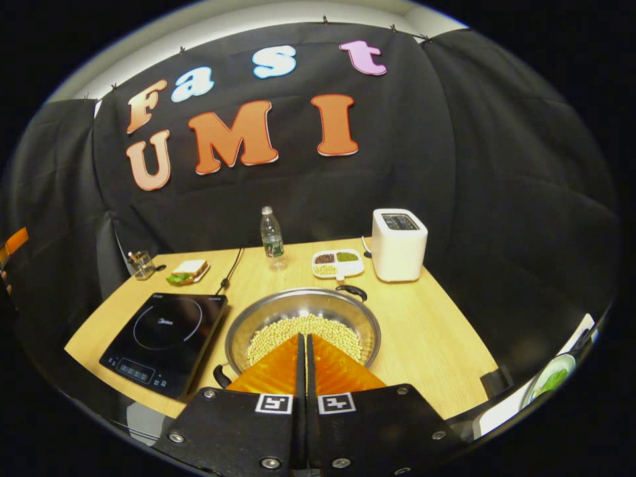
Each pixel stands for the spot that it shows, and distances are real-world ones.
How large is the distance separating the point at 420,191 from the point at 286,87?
772 millimetres

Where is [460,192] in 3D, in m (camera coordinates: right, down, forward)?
(0.664, -0.244, 0.806)

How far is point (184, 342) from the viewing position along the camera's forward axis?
321mm

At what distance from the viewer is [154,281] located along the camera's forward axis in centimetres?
59.0

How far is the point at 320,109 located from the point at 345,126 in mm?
127

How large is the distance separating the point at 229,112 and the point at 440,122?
94.3 centimetres

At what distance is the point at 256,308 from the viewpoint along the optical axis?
1.323 feet

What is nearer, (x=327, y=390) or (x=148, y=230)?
(x=327, y=390)

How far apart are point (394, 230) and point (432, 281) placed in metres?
0.209

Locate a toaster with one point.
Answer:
(399,235)

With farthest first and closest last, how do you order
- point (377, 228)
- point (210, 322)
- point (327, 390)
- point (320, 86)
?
point (320, 86), point (377, 228), point (210, 322), point (327, 390)

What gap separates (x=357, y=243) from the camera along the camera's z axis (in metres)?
0.810

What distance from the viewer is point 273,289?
0.576 metres

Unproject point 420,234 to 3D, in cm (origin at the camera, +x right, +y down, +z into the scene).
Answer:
(24.9, -1.3, 47.4)

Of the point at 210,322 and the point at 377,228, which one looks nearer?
the point at 210,322

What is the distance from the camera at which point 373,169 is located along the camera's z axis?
2.696ft

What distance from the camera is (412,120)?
28.76 inches

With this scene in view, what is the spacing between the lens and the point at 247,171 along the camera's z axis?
0.793 meters

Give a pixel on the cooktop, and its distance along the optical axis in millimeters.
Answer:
(165,334), 327 millimeters

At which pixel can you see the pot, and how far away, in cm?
[301, 324], 42.8 cm
